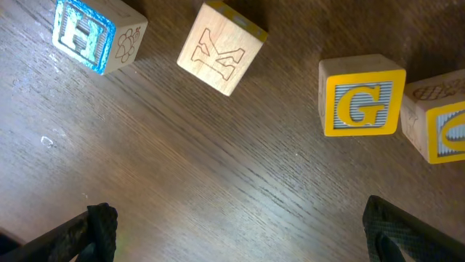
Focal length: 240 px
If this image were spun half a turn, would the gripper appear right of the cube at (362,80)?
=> yes
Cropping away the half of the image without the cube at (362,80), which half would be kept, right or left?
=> right
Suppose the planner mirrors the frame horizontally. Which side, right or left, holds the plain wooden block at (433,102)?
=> left
